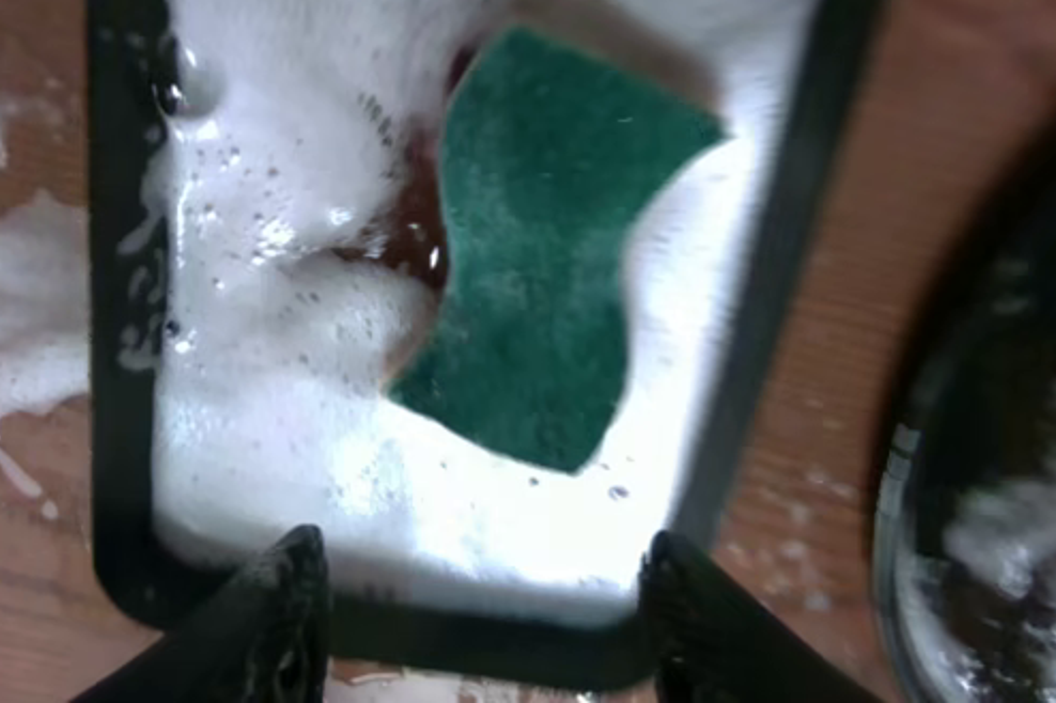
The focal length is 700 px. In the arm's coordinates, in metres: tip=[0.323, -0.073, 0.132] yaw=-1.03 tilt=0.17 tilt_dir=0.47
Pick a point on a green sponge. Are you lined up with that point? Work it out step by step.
Green sponge: at (544, 255)
Spot straight below the gripper: (479, 327)
Error right in the picture ≈ 0.017 m
Error up in the picture ≈ 0.021 m
Picture right, in the arm's axes = (cos(yaw), sin(yaw)) = (cos(-1.03), sin(-1.03)) = (0.515, -0.857)
Picture up, in the arm's axes = (-sin(yaw), cos(yaw)) = (0.857, 0.515)
Move = error right * picture right + error up * picture up = 0.017 * (0.515, -0.857) + 0.021 * (0.857, 0.515) = (0.027, -0.004) m
Goal = tip + move = (0.323, -0.073) + (0.027, -0.004) = (0.350, -0.077) m
Length of the move = sqrt(0.027^2 + (-0.004)^2) = 0.027 m
Lined up (within 0.02 m)? 0.027 >= 0.02, so no
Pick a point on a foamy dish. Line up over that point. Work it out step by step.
Foamy dish: at (118, 362)
Spot straight below the gripper: (479, 327)
Error right in the picture ≈ -0.111 m
Error up in the picture ≈ -0.016 m
Picture right, in the arm's axes = (cos(yaw), sin(yaw)) = (cos(-1.03), sin(-1.03)) = (0.515, -0.857)
Picture up, in the arm's axes = (-sin(yaw), cos(yaw)) = (0.857, 0.515)
Move = error right * picture right + error up * picture up = -0.111 * (0.515, -0.857) + (-0.016) * (0.857, 0.515) = (-0.071, 0.087) m
Goal = tip + move = (0.323, -0.073) + (-0.071, 0.087) = (0.252, 0.014) m
Length of the move = sqrt((-0.071)^2 + 0.087^2) = 0.112 m
Lined up before the move (within 0.02 m)? 0.112 >= 0.02, so no
